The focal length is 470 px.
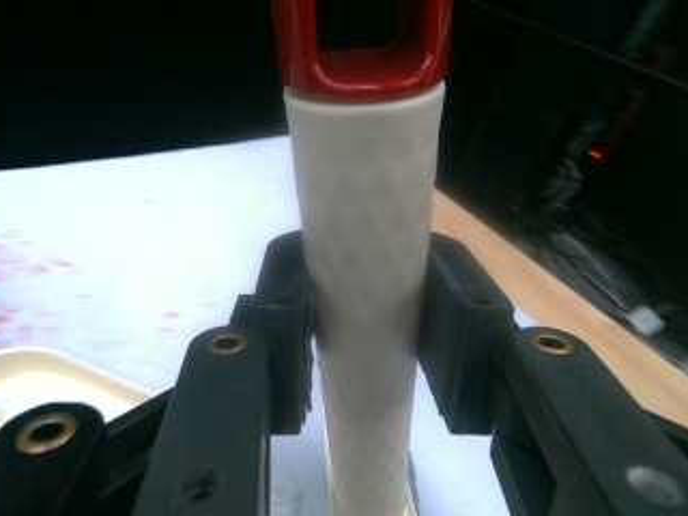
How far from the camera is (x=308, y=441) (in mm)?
235

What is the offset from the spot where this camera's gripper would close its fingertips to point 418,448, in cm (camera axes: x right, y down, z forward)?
(3.5, 9.3, 13.4)

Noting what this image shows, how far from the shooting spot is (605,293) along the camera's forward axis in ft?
5.411

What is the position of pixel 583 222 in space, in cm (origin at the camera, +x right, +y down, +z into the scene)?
(91.4, -13.5, 182.0)

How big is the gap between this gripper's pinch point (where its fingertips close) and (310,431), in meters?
0.153

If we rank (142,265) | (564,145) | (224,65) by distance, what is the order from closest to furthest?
(142,265), (224,65), (564,145)

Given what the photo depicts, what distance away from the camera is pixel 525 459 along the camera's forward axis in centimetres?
7.1

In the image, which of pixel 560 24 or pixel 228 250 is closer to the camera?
pixel 228 250

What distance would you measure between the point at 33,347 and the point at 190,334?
80 mm

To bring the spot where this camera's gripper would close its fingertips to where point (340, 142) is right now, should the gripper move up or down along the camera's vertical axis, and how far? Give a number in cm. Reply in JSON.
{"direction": "up", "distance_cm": 2.4}

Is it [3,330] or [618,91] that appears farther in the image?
[618,91]

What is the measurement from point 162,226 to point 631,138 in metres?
1.727

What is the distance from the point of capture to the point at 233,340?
0.072 metres

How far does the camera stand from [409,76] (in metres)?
0.067

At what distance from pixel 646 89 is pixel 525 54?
33.3cm

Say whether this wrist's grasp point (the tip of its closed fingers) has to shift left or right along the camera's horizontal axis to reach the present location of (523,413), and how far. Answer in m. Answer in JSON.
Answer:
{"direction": "right", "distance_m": 0.021}

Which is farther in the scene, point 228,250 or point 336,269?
point 228,250

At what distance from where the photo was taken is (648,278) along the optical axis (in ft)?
5.201

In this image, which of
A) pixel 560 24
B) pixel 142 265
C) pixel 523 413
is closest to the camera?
pixel 523 413

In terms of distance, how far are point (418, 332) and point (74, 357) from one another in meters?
0.217

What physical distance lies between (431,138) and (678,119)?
69.62 inches

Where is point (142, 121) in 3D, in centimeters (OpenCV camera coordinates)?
(-38.4, -26.0, 87.2)

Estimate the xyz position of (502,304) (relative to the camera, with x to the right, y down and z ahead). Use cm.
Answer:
(2.6, 0.8, 7.7)

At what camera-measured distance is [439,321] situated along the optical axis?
0.085m

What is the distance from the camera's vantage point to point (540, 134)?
137.6 centimetres

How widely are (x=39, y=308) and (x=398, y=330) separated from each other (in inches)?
9.84

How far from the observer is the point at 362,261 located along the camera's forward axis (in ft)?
0.263
